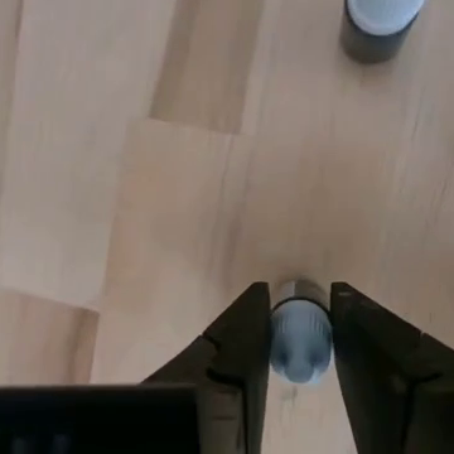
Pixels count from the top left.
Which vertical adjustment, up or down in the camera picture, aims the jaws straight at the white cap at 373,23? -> Up, toward the white cap at 373,23.
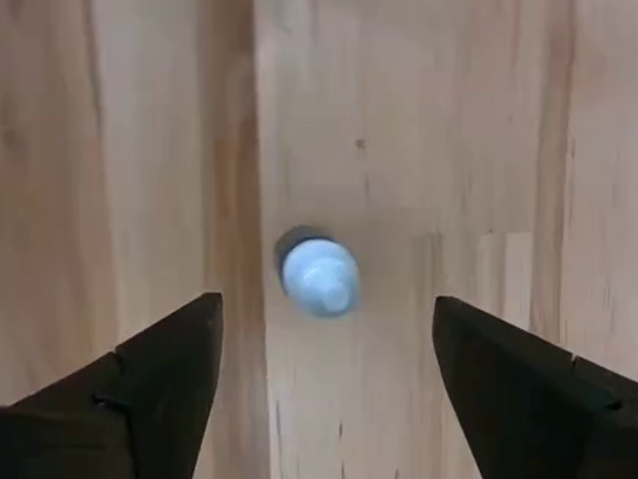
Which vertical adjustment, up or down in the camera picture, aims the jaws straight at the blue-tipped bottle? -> Up, toward the blue-tipped bottle.
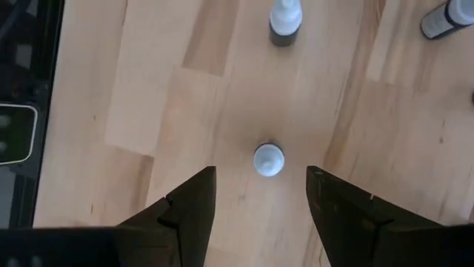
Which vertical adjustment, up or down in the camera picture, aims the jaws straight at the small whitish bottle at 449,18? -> Up, toward the small whitish bottle at 449,18.
